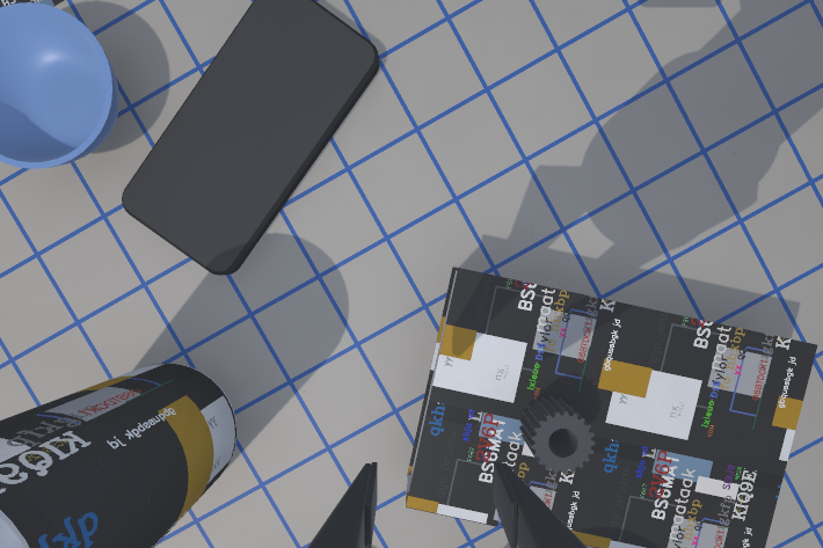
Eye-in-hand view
1. Please report the left/right offset of the phone from the gripper. Measure in centimetres. Round it.
left: 9
2. Left/right offset of the book with respect to the end effector? Measure in centimetres. Round it.
right: 10
3. How much reach is still needed along the approach axis to get level with the bowl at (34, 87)? Measure in centimetres. Round it.
8
4. The bowl, left of the hand or right of it?
left
5. What's the distance from my viewpoint to the gear? Measure in centimetres. Round it.
16
6. Distance and direction, both horizontal and vertical, from the gripper's aim to the can? Measure in centimetres. Round it.
left: 11 and up: 1
